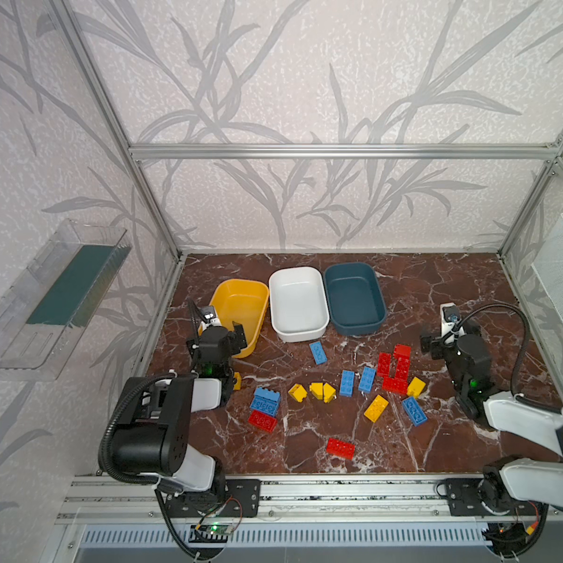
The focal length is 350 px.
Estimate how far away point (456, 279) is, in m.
1.16
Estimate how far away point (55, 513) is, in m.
0.73
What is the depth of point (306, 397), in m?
0.89
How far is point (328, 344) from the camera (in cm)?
99.7
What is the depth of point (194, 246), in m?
1.25
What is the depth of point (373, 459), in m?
0.81
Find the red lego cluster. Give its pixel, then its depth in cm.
(398, 384), 90.2 cm
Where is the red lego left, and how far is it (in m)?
(265, 422), 0.838 m
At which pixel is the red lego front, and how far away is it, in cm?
(334, 447), 80.5 cm
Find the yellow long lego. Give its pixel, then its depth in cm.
(378, 405), 87.0 cm
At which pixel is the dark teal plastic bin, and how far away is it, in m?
(355, 294), 1.094 m
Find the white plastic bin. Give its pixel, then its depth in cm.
(300, 310), 106.9 cm
